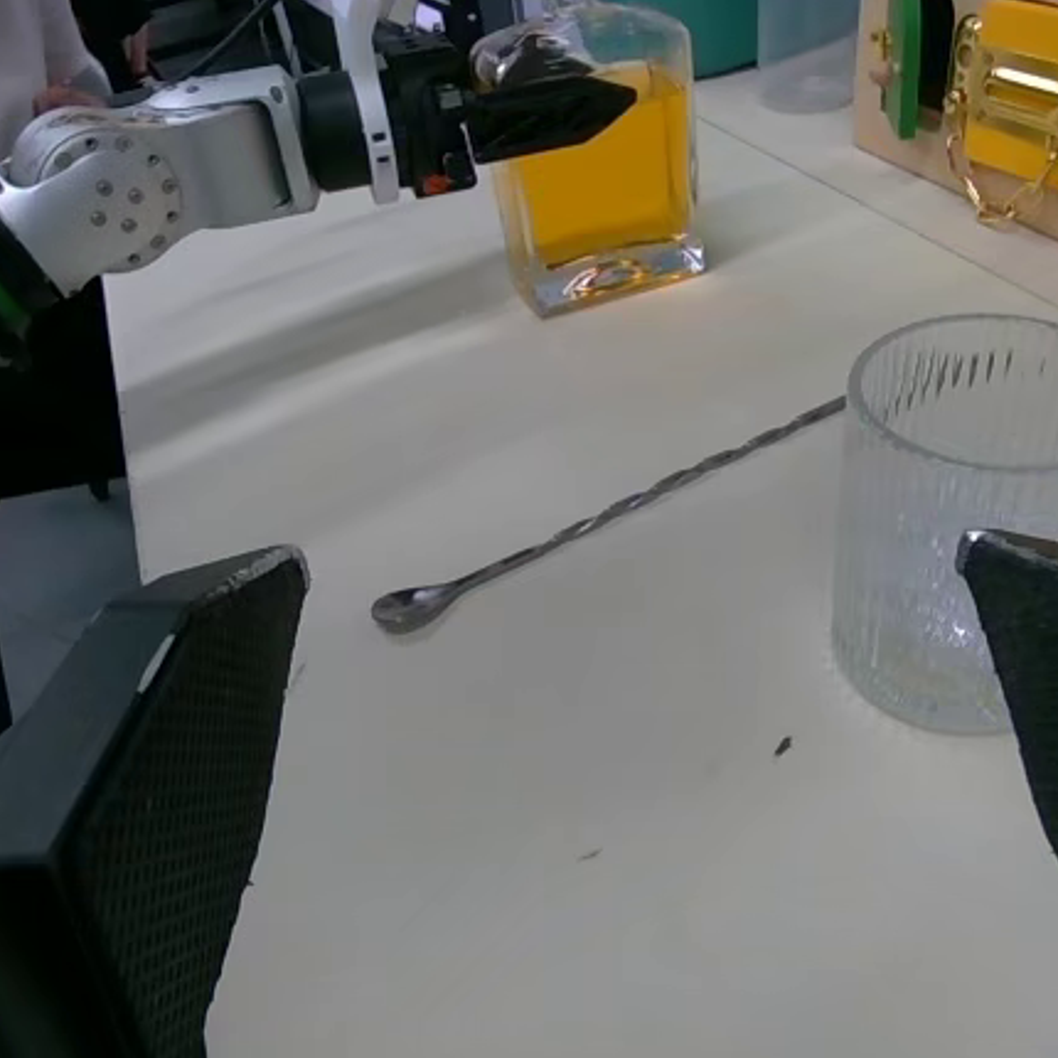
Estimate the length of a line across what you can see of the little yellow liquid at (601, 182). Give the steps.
Actual size ≈ 8.9 cm
Edges: (499, 200), (691, 168)
Size in the image = √((691 - 499)² + (200 - 168)²) = 195 px
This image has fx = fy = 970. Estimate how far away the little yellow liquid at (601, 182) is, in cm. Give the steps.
Depth = focal length × actual size / size in the image = 970 × 8.9 / 195 = 44.3 cm
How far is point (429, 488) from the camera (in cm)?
37.1
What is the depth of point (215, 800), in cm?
7.7
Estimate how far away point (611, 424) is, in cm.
38.9
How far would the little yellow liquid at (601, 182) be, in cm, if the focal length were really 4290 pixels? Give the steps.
Depth = focal length × actual size / size in the image = 4290 × 8.9 / 195 = 195.8 cm
